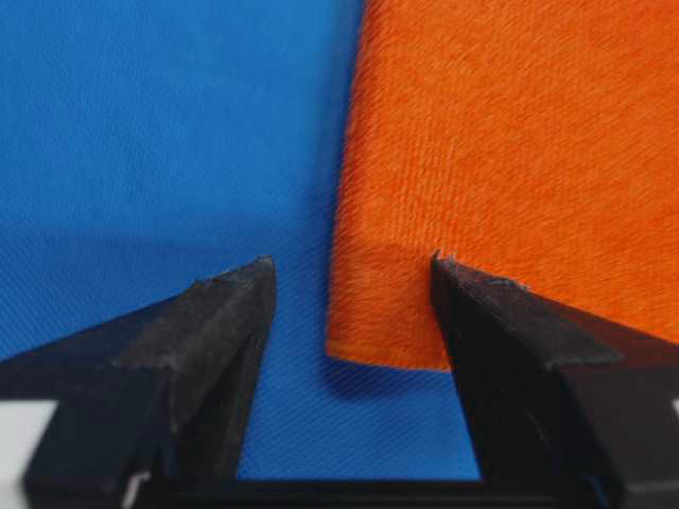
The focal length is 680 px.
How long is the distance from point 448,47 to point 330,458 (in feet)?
0.351

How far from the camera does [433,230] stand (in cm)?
17.5

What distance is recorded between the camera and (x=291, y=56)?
0.171 metres

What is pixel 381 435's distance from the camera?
169mm

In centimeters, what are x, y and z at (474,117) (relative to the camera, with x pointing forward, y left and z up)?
(17.0, -3.7, 3.4)

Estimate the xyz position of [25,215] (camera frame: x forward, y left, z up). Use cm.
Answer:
(16.2, 7.2, 0.8)

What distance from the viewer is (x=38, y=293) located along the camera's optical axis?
161 mm

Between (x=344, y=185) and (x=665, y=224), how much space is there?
0.280 feet

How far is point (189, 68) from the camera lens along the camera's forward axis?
0.549 ft

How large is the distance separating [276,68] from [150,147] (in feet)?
0.122

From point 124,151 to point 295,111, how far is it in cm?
4.3

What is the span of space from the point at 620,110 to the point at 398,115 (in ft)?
0.201

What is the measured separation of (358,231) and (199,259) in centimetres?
4.1

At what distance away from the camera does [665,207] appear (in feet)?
0.582

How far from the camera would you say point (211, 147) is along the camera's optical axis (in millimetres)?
167

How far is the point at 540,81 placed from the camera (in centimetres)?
17.5

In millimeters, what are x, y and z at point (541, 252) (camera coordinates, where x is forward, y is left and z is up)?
(170, -54, -1)

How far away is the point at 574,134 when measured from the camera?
175 mm
